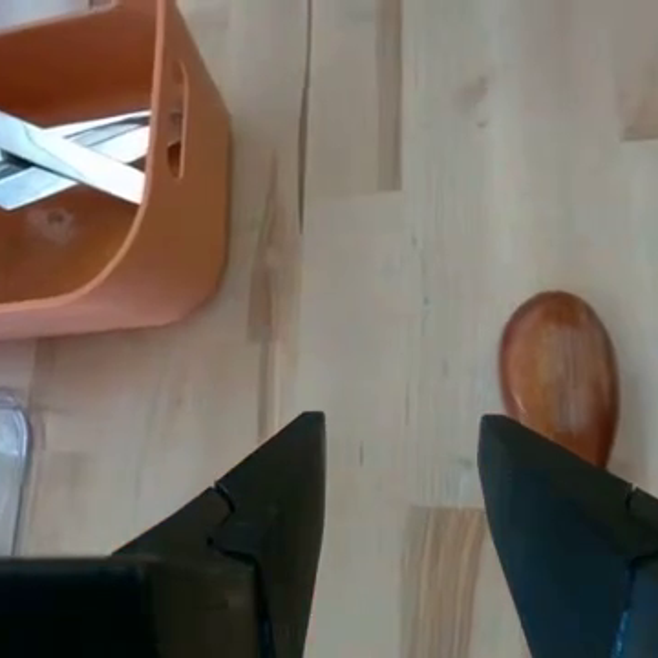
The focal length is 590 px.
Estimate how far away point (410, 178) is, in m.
0.251
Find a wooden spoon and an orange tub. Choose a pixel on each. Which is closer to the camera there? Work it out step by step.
Wooden spoon: pixel (558, 366), depth ≈ 20.9 cm
Orange tub: pixel (83, 264), depth ≈ 28.0 cm
Comparison: 20.9 < 28.0
Closer to the camera: wooden spoon
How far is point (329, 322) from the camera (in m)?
0.247
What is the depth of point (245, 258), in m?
0.263
